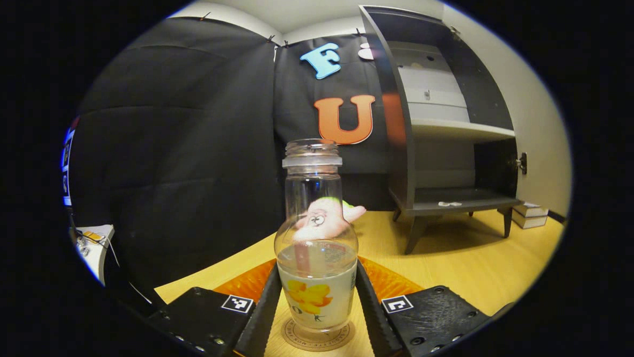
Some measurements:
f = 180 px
As far as I can tell, the bottle seen at column 317, row 257 is 0.094 m from the camera.
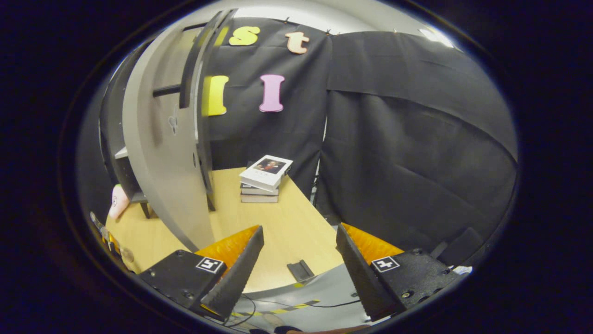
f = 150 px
As far as I can tell, the spot at pixel column 241, row 141 is 0.793 m from the camera.
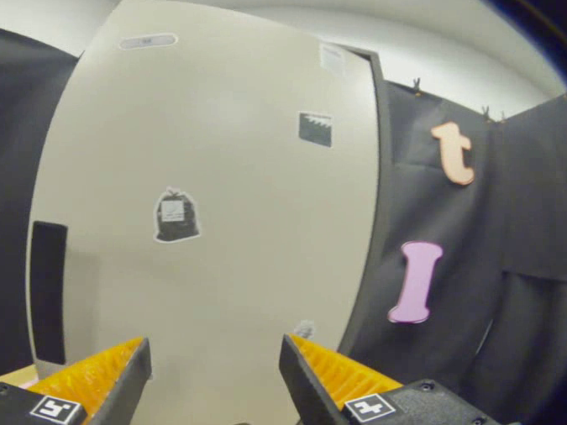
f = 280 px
As far as I can tell, the cabinet door seen at column 207, row 249 is 0.216 m from the camera.
